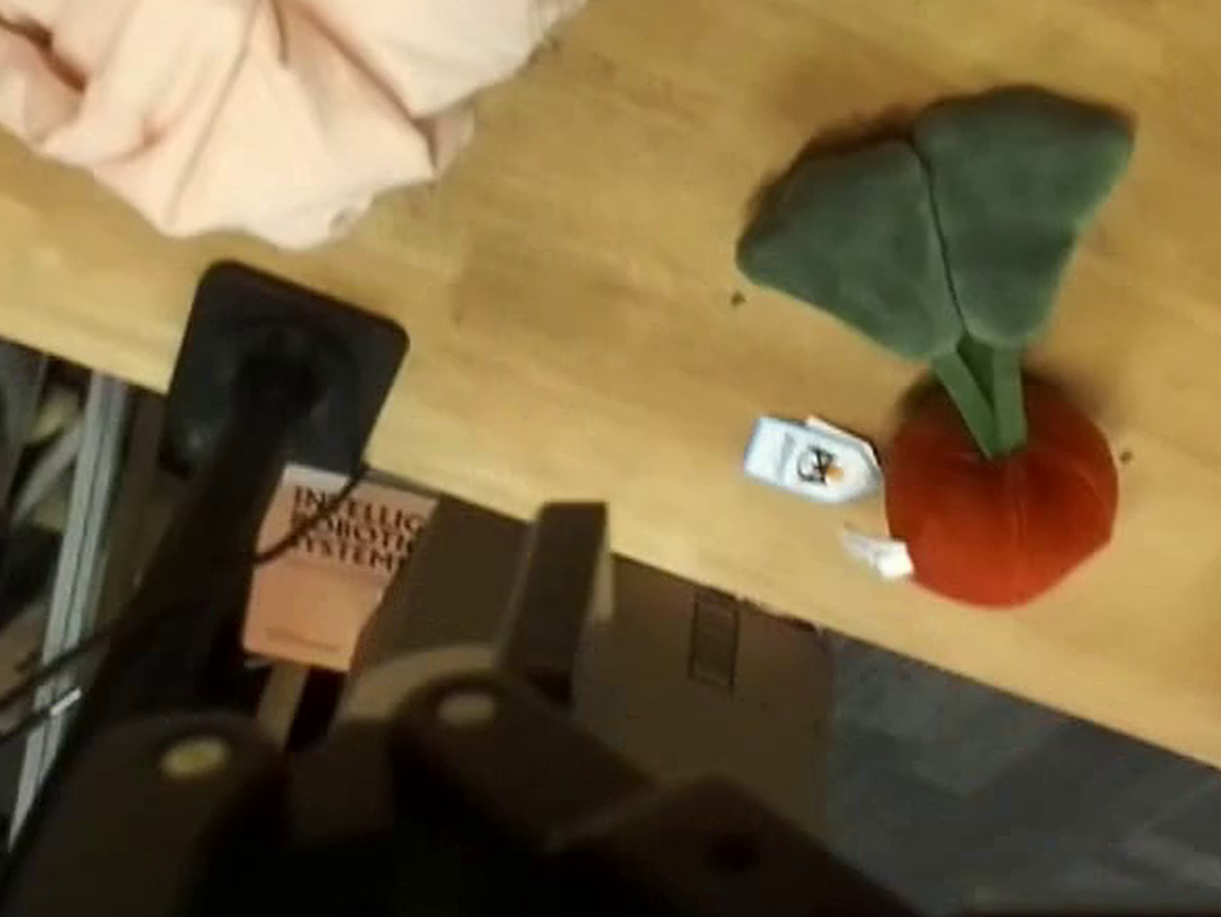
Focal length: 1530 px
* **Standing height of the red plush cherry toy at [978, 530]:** 0.067 m.
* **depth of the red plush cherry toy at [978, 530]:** 0.513 m.
